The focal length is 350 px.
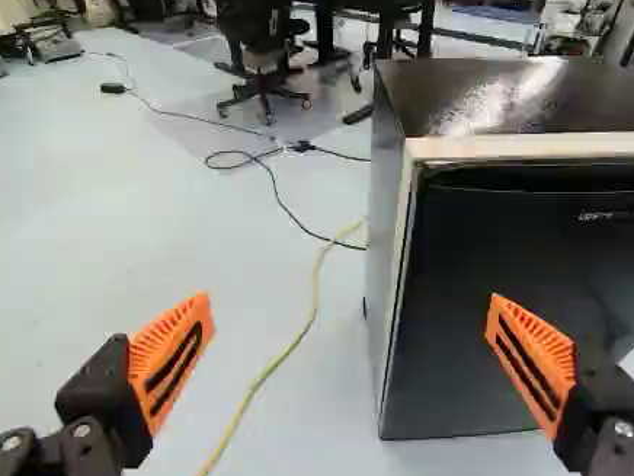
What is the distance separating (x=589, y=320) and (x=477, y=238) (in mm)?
311

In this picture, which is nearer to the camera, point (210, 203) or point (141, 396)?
point (141, 396)

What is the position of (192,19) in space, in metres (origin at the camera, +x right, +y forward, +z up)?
(-1.577, 4.527, 2.797)

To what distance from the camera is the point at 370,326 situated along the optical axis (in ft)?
3.45

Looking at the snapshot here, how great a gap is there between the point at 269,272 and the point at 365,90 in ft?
6.63

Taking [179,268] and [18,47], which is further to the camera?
[18,47]

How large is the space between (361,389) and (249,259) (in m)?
0.67

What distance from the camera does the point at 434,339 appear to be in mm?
571

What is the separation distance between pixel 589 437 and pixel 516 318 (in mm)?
54

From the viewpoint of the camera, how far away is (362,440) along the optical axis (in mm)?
883

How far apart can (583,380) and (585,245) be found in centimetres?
40.3

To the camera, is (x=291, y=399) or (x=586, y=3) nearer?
(x=291, y=399)

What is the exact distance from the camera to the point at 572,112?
45.2 centimetres

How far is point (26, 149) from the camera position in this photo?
2.23 m

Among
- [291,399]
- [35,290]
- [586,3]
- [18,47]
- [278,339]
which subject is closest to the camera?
[291,399]

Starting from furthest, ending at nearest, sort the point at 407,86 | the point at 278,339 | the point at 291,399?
1. the point at 278,339
2. the point at 291,399
3. the point at 407,86

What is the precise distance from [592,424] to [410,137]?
37.3 cm

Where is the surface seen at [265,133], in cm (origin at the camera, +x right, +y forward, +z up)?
(-31.8, 223.8, 66.6)

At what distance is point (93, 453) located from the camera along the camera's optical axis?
10.5cm

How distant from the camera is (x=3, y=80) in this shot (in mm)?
3299

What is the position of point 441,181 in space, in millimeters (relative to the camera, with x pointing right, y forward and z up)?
(142, 377, 63)

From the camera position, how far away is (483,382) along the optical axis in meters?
0.67

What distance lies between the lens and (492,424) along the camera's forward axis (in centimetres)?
81.9
